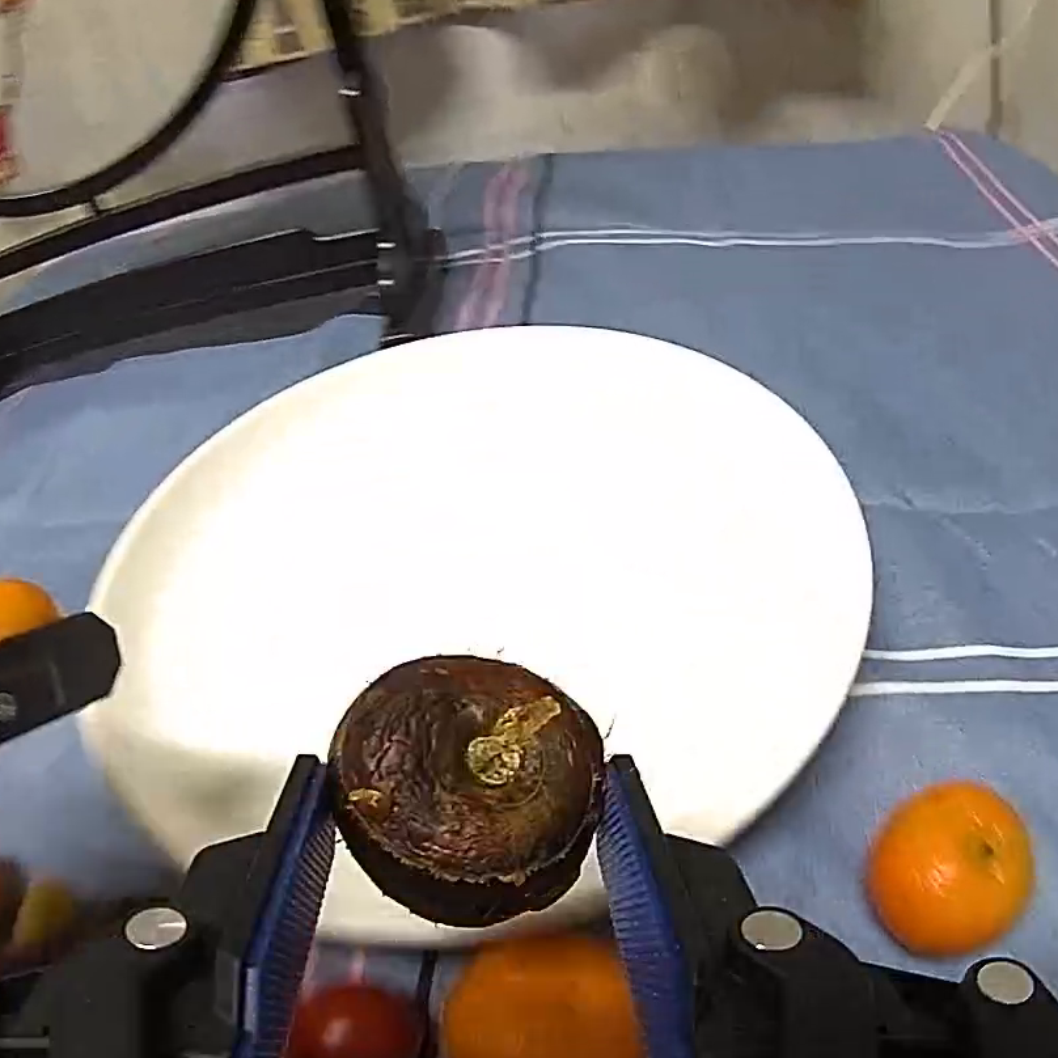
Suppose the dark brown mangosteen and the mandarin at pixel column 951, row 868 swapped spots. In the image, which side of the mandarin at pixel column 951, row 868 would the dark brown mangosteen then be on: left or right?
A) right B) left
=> A
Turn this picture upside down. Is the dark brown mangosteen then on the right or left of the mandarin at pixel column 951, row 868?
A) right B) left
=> A
